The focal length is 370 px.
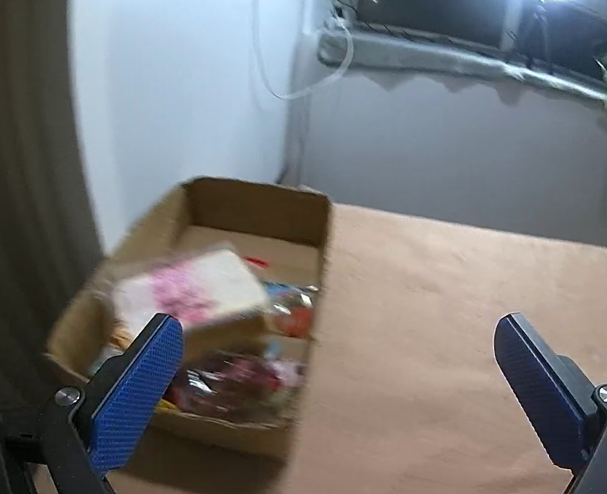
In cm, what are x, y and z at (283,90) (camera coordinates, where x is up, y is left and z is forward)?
(32.0, 4.6, 72.0)

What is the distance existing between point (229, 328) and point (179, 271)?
6.1cm

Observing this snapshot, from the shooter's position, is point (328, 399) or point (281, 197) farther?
point (281, 197)

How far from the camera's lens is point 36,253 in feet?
0.969

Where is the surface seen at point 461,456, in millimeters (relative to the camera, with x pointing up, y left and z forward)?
(-148, -104, 211)

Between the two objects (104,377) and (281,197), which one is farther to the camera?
(281,197)

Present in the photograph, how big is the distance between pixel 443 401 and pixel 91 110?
326 mm

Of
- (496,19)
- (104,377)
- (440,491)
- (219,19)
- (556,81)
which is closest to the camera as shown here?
(104,377)

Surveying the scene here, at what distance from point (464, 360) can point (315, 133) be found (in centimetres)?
67.9

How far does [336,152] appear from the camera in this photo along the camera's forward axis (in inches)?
34.03

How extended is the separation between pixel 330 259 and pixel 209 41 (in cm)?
28.1

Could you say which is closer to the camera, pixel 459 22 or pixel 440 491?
pixel 440 491

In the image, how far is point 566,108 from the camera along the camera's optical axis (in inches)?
26.54

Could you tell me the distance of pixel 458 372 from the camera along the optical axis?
273 mm

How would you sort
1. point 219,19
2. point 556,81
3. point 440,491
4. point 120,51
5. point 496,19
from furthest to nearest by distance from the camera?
point 496,19 → point 556,81 → point 219,19 → point 120,51 → point 440,491

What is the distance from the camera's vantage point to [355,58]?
28.83 inches

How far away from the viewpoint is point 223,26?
1.276 feet

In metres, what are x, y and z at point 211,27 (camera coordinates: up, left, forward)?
(0.246, 0.111, 0.363)

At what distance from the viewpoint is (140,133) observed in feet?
0.951

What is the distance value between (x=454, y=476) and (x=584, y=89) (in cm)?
88.5

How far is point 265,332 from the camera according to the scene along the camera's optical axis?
240 millimetres

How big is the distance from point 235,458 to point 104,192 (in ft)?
0.677

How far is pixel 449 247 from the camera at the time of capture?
0.418 meters
